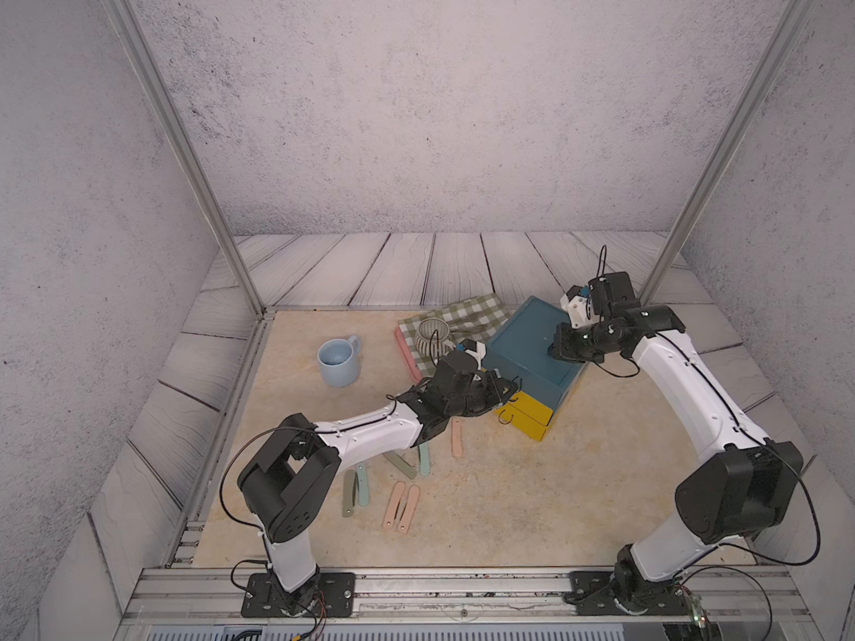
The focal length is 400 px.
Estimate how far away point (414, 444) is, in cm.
64.1
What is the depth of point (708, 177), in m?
0.93
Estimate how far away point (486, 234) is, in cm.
108.7
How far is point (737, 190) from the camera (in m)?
0.88
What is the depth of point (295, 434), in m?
0.49
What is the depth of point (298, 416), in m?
0.51
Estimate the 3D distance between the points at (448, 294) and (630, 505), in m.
0.72
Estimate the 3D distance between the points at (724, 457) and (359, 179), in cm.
88.4
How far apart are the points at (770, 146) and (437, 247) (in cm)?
73.8
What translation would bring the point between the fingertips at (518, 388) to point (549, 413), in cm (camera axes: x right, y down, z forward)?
7.0, 5.5, 1.8
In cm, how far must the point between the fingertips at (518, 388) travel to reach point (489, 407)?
10.3
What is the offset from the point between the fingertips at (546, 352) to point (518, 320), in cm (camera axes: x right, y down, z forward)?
-4.3, -6.8, 6.6
